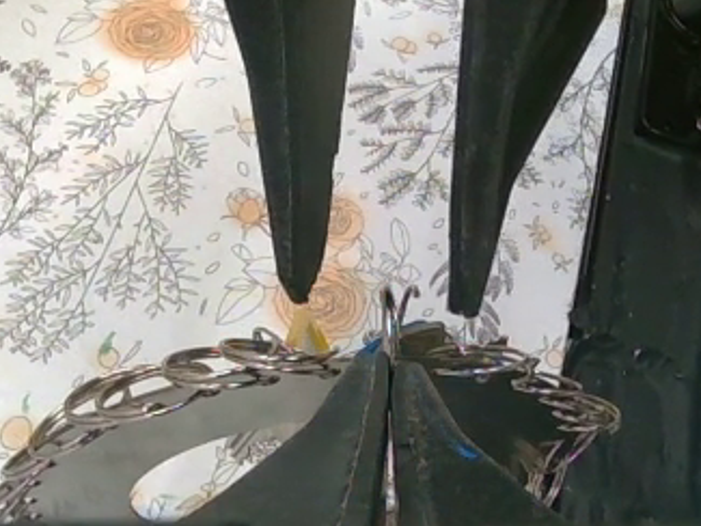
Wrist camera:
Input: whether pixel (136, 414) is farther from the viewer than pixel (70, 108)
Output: Nope.
